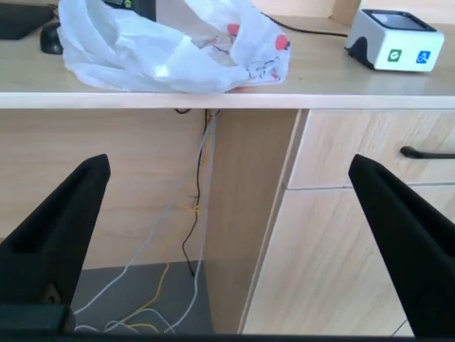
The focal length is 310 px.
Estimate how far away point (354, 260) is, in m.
0.61
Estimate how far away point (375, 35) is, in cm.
45.2
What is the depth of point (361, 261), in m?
0.62
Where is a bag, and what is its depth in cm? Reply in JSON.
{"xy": [172, 47], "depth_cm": 25.4}
